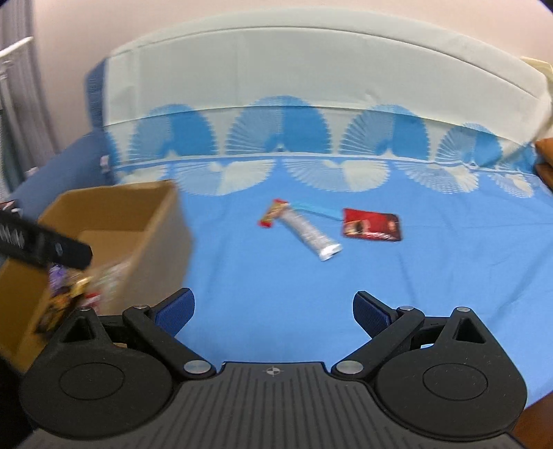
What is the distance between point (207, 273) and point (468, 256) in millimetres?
472

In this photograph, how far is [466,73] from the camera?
0.49 metres

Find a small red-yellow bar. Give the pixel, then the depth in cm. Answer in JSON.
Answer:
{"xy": [273, 213], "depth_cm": 50.7}

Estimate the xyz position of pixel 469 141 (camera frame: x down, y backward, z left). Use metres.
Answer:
(-0.275, -0.589, -0.595)

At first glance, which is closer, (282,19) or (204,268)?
(204,268)

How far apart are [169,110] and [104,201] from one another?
33.4cm

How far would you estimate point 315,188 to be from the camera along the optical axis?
0.57 meters

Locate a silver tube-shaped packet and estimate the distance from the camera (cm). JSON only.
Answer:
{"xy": [311, 235], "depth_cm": 45.2}

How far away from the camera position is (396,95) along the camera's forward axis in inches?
22.28

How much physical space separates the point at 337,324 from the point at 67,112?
1.23m

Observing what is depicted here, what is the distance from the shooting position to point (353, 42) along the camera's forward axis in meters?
0.51

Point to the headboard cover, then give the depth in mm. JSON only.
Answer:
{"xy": [311, 79], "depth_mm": 568}

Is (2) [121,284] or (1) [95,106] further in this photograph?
(1) [95,106]

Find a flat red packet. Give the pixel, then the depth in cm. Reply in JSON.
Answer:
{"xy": [372, 225], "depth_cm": 46.4}

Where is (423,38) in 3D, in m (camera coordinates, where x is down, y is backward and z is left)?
(-0.532, -0.474, -0.411)

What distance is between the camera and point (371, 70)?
54.2 cm

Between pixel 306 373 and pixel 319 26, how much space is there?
2.339 ft

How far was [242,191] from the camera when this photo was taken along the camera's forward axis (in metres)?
0.58

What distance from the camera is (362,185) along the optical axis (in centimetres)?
56.8

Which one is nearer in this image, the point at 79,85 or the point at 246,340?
the point at 246,340

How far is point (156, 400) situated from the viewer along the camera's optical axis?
4.2cm

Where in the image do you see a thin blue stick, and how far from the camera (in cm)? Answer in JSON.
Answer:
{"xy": [316, 209], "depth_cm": 51.1}
